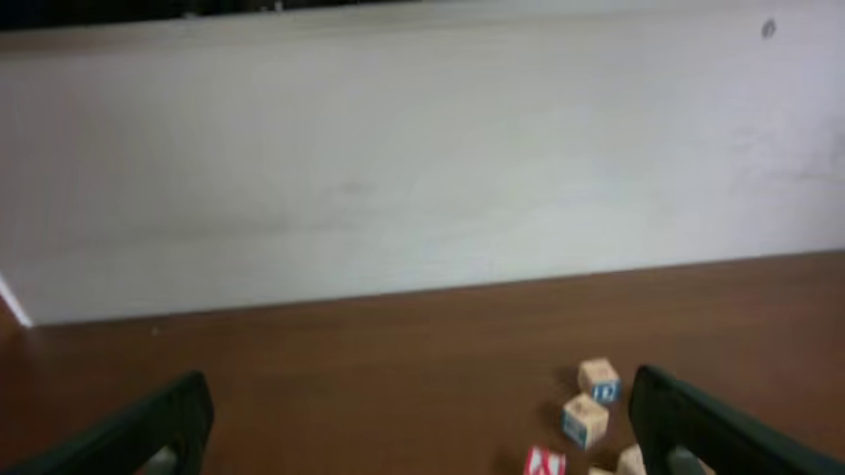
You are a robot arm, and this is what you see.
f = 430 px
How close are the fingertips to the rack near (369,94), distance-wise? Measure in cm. Rack not found
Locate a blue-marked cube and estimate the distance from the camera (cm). (597,378), 44.1 centimetres
